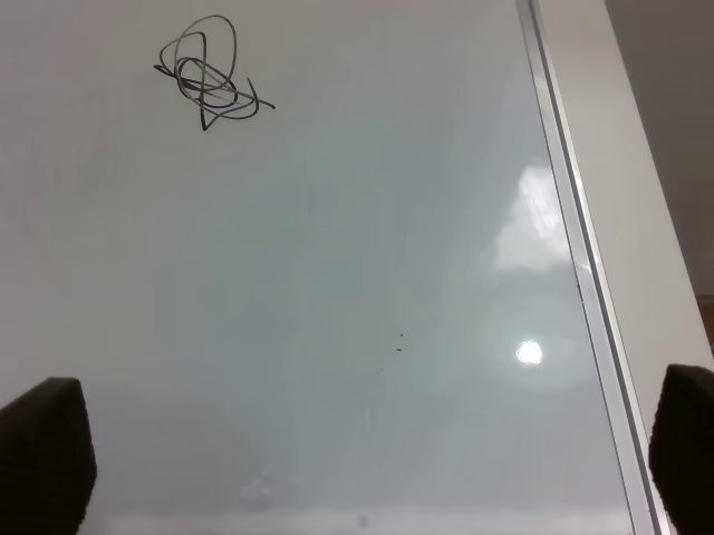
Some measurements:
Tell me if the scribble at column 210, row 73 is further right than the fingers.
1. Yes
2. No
2
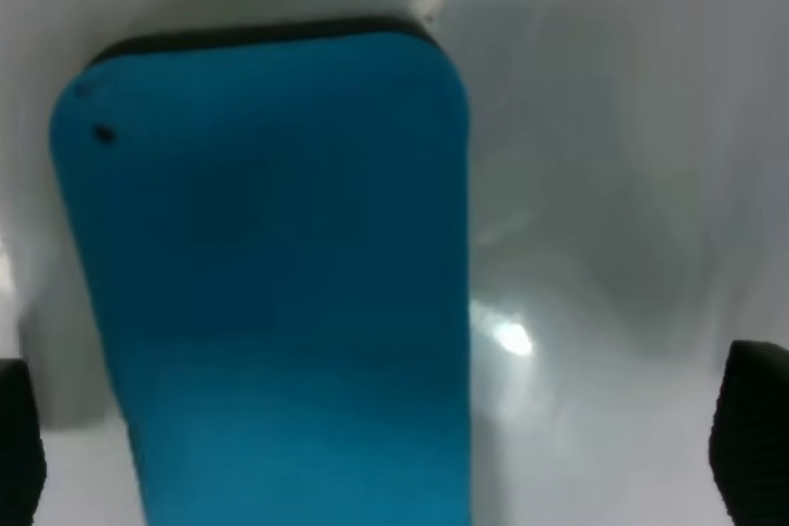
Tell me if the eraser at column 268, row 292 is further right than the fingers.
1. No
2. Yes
1
